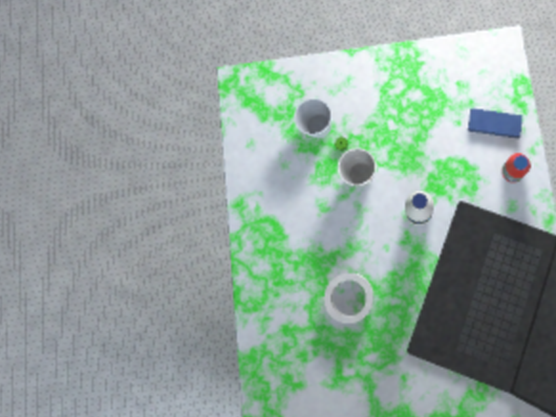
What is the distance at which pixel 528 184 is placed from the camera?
140.0cm

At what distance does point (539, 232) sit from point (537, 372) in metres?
0.291

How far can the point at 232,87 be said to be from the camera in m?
1.569

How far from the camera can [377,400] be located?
56.06 inches

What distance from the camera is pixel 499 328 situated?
1373 millimetres

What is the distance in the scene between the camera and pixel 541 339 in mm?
1318

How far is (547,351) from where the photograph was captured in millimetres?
1295

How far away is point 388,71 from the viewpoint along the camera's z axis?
1.495 m

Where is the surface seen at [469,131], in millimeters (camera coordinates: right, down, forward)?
(439, -174, 1436)

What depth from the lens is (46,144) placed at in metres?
2.583

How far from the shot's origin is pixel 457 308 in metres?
1.395

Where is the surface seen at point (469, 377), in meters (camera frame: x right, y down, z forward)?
(0.407, 0.360, 1.378)

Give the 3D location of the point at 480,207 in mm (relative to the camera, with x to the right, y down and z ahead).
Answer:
(453, 2, 1408)
